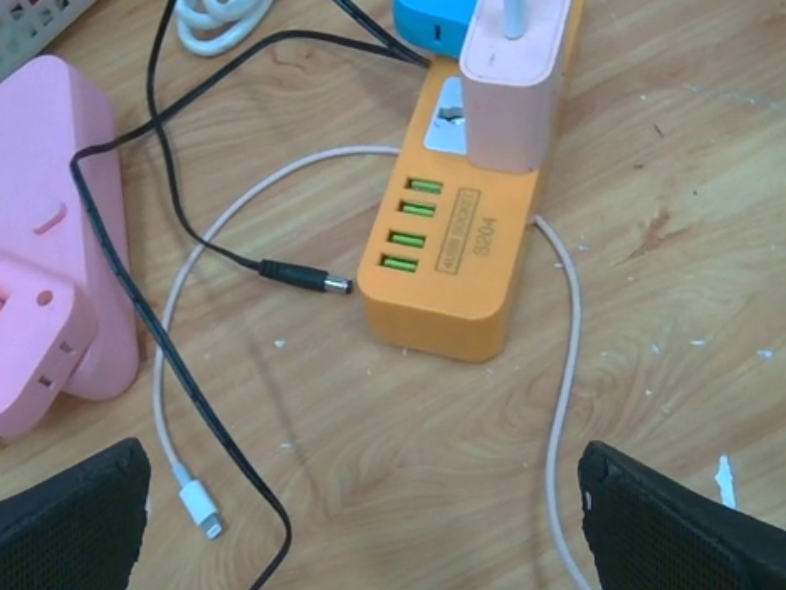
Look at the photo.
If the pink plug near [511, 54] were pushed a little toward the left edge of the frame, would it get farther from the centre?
no
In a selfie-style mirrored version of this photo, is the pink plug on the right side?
no
